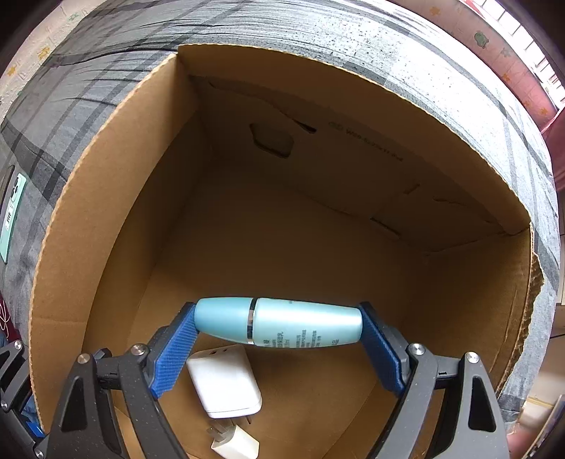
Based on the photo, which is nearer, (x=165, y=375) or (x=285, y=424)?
(x=165, y=375)

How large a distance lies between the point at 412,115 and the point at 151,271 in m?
0.199

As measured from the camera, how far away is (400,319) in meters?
0.156

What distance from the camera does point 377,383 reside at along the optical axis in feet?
0.475

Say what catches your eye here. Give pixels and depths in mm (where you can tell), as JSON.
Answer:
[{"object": "brown cardboard box", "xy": [117, 219], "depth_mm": 88}, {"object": "light blue bottle", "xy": [283, 323], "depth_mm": 99}, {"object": "large charger", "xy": [224, 380], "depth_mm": 122}, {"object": "small charger", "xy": [237, 441]}, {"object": "mint green phone", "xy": [12, 212]}]

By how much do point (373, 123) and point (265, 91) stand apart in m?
0.054

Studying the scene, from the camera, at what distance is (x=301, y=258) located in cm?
16.3

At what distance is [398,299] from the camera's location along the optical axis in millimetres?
159

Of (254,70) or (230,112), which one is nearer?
(254,70)

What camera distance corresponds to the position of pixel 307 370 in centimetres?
14.9

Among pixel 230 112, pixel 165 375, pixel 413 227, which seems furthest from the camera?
pixel 413 227

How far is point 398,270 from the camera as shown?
0.532 feet

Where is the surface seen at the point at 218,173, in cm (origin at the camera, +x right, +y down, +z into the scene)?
(-5.0, -5.9, 17.0)

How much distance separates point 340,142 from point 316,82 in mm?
37

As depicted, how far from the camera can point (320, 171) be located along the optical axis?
134mm

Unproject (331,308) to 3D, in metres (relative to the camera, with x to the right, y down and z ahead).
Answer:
(0.027, 0.033, 0.106)

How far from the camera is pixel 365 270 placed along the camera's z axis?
0.162 m

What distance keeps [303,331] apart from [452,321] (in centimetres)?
10.3
